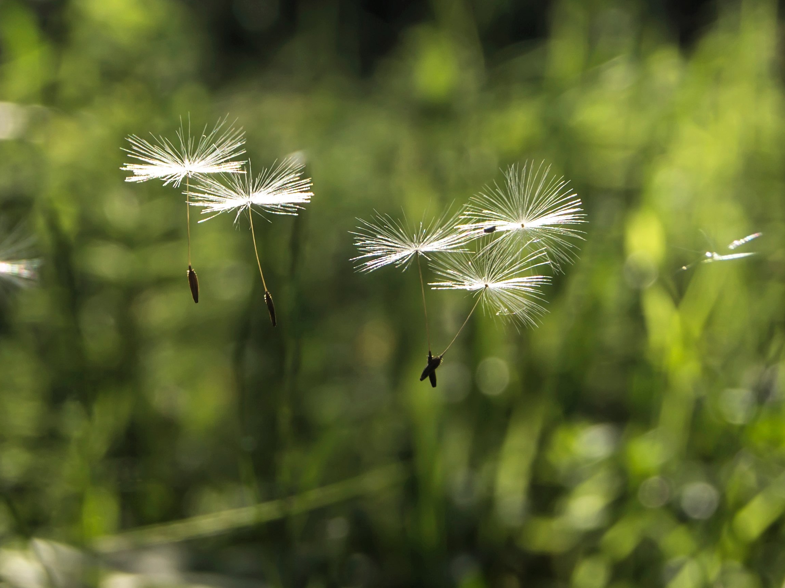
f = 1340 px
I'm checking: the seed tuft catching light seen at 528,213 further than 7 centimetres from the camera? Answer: yep
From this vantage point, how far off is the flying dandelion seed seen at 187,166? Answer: 11.7 centimetres
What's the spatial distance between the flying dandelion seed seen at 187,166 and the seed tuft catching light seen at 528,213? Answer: 3.1 centimetres
